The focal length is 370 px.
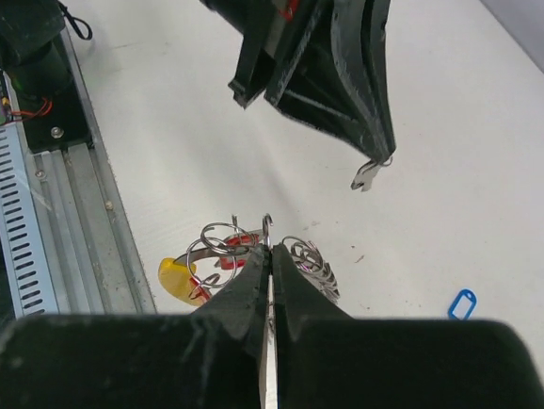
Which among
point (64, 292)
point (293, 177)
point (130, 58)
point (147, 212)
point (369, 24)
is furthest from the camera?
point (130, 58)

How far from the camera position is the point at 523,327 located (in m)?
0.425

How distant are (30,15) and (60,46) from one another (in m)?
0.144

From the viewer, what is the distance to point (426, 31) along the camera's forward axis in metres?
0.619

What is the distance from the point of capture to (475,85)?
1.908 ft

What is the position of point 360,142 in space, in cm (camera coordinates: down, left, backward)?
(-3.9, -5.6, -23.2)

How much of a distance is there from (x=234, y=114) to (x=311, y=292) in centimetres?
43.1

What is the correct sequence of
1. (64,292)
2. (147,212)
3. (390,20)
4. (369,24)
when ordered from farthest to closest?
1. (390,20)
2. (147,212)
3. (64,292)
4. (369,24)

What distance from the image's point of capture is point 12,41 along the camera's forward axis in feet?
1.174

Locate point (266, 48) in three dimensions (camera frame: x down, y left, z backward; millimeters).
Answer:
(-75, 3, -178)

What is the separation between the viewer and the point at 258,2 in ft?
0.514

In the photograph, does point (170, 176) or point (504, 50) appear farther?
point (504, 50)

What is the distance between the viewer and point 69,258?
39.2cm

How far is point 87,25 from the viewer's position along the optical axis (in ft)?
1.708

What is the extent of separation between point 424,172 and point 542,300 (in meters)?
0.211

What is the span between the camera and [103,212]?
41.9 cm

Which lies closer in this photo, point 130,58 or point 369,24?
point 369,24

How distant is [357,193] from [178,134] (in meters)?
0.242

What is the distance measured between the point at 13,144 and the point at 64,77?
0.102 m

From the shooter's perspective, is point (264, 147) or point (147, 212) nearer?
point (147, 212)

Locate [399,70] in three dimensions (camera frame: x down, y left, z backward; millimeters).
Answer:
(-210, -200, -572)

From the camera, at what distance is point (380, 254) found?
17.31 inches

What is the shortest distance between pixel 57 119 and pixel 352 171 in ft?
1.234
